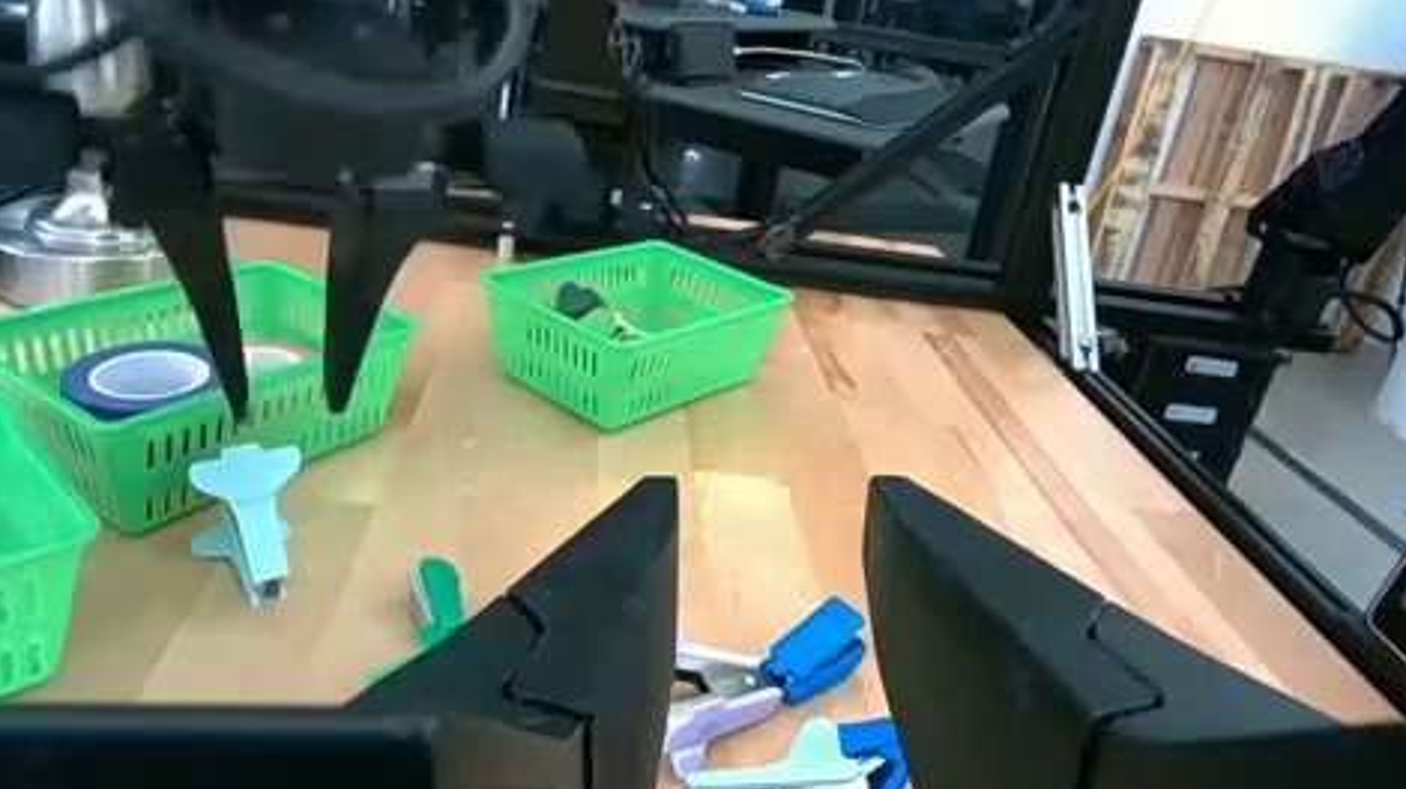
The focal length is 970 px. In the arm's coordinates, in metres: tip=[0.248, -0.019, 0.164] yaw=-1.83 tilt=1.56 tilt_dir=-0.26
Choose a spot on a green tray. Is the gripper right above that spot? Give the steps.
Green tray: pixel (127, 458)
Where the gripper would land: below the picture
Error right in the picture ≈ -0.195 m
Error up in the picture ≈ 0.223 m
Picture right, in the arm's axes = (cos(yaw), sin(yaw)) = (cos(-1.83), sin(-1.83)) = (-0.256, -0.967)
Picture up, in the arm's axes = (-sin(yaw), cos(yaw)) = (0.967, -0.256)
Move = error right × picture right + error up × picture up = -0.195 × (-0.256, -0.967) + 0.223 × (0.967, -0.256) = (0.266, 0.131) m
Target = tip + move = (0.248, -0.019) + (0.266, 0.131) = (0.514, 0.112) m
Distance to move = √(0.266² + 0.131²) = 0.297 m
Lined up (within 0.02 m)? 0.297 ≥ 0.02, so no
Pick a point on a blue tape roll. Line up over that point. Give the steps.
Blue tape roll: pixel (127, 381)
Where the gripper would land: below the picture
Error right in the picture ≈ -0.219 m
Error up in the picture ≈ 0.270 m
Picture right, in the arm's axes = (cos(yaw), sin(yaw)) = (cos(-1.83), sin(-1.83)) = (-0.256, -0.967)
Picture up, in the arm's axes = (-sin(yaw), cos(yaw)) = (0.967, -0.256)
Move = error right × picture right + error up × picture up = -0.219 × (-0.256, -0.967) + 0.270 × (0.967, -0.256) = (0.317, 0.143) m
Target = tip + move = (0.248, -0.019) + (0.317, 0.143) = (0.565, 0.124) m
Distance to move = √(0.317² + 0.143²) = 0.348 m
Lined up already (within 0.02 m)? 0.348 ≥ 0.02, so no
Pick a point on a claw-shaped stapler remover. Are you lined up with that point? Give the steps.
Claw-shaped stapler remover: pixel (255, 470)
Where the gripper would land: below the picture
Error right in the picture ≈ -0.152 m
Error up in the picture ≈ 0.235 m
Picture right, in the arm's axes = (cos(yaw), sin(yaw)) = (cos(-1.83), sin(-1.83)) = (-0.256, -0.967)
Picture up, in the arm's axes = (-sin(yaw), cos(yaw)) = (0.967, -0.256)
Move = error right × picture right + error up × picture up = -0.152 × (-0.256, -0.967) + 0.235 × (0.967, -0.256) = (0.266, 0.087) m
Target = tip + move = (0.248, -0.019) + (0.266, 0.087) = (0.514, 0.068) m
Distance to move = √(0.266² + 0.087²) = 0.280 m
Lined up (within 0.02 m)? 0.280 ≥ 0.02, so no
